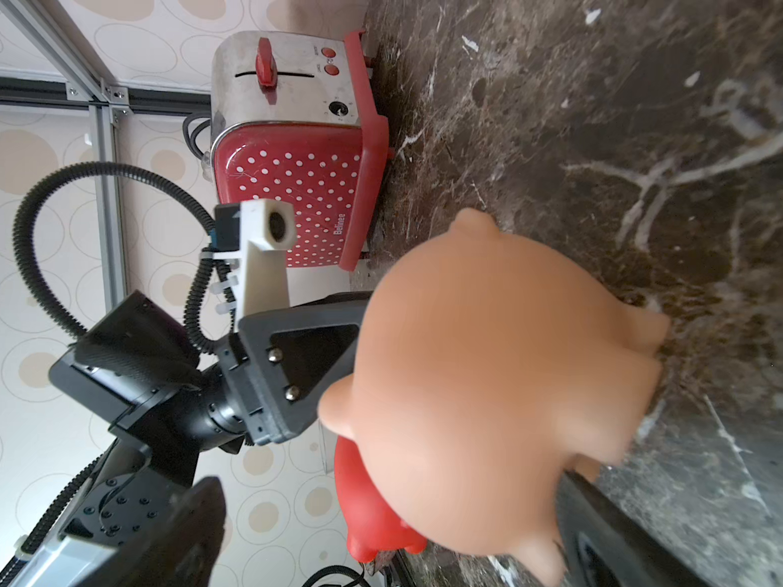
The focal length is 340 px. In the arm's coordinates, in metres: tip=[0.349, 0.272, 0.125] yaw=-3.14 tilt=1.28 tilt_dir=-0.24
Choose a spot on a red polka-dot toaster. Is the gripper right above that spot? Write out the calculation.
Red polka-dot toaster: pixel (298, 128)
Where the gripper would land: (674, 424)
Error right in the image ≈ -0.296 m
Error up in the image ≈ 0.148 m
Image right, in the arm's axes = (cos(yaw), sin(yaw)) = (cos(-3.14), sin(-3.14)) = (-1.000, -0.002)
Image up, in the arm's axes = (-sin(yaw), cos(yaw)) = (0.002, -1.000)
Move = error right * image right + error up * image up = -0.296 * (-1.000, -0.002) + 0.148 * (0.002, -1.000) = (0.296, -0.147) m
New position = tip + move = (0.349, 0.272) + (0.296, -0.147) = (0.645, 0.125) m
Distance to move = sqrt(0.296^2 + (-0.147)^2) = 0.330 m
Lined up (within 0.02 m)? 0.330 >= 0.02, so no
